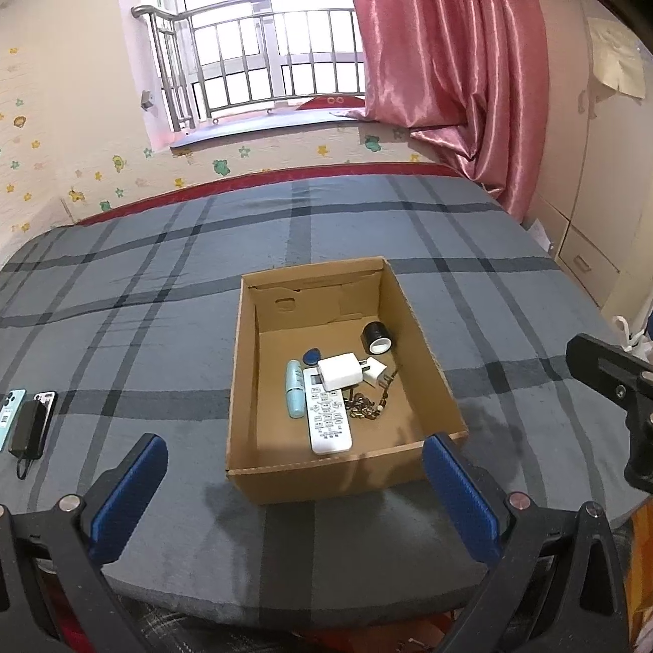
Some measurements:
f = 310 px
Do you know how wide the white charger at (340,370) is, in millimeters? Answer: About 54 millimeters
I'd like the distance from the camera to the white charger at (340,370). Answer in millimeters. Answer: About 391 millimeters
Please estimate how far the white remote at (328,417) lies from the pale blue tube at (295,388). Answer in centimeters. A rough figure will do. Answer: About 6 centimeters
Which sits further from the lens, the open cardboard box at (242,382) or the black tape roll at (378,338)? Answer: The black tape roll
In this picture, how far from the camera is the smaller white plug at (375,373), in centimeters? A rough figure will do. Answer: About 40 centimeters
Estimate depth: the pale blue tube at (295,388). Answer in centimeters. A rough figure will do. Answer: About 41 centimeters
